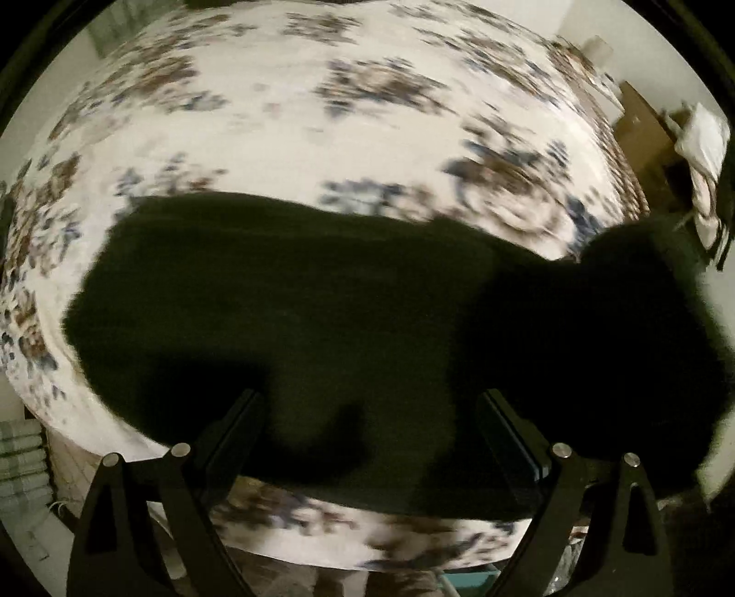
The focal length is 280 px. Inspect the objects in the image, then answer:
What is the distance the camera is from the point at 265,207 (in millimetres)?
220

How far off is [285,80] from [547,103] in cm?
53.3

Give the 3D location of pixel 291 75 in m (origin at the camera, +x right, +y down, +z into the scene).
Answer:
(-0.118, -0.360, 0.305)

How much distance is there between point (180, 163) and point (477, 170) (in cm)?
37.6

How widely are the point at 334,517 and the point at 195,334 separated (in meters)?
0.227

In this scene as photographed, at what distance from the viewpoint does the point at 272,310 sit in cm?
20.0

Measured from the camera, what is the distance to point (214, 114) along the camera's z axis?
27.6cm

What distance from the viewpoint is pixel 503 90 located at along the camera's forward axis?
0.369 metres

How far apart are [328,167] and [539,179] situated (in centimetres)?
29.8

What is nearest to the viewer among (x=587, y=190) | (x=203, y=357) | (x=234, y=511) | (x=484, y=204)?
(x=203, y=357)

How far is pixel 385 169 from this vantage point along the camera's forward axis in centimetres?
28.3

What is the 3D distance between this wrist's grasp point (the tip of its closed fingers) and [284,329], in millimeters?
93

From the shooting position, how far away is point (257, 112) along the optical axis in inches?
11.13

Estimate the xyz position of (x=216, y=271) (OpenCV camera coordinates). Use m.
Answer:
(-0.123, -0.031, 0.201)

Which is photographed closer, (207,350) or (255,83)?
(207,350)

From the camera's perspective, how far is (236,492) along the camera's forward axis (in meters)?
0.225

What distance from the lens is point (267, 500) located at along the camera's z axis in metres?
0.228

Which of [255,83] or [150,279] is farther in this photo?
[255,83]

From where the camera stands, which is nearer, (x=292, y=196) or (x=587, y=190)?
(x=292, y=196)

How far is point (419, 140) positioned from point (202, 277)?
0.291 metres

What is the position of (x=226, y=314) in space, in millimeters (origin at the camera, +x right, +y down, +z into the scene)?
(-109, 3, 194)

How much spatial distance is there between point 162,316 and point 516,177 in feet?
1.421

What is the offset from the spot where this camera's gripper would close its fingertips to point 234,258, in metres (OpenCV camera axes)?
(-0.108, -0.076, 0.075)

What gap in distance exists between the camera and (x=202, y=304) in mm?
193

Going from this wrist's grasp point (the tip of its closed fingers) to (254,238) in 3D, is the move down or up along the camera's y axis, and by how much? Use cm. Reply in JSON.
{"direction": "up", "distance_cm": 9.4}

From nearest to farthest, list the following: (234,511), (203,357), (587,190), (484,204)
(203,357)
(234,511)
(484,204)
(587,190)

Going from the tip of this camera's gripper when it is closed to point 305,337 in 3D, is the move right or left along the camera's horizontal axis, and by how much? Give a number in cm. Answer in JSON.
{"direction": "left", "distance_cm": 4.6}
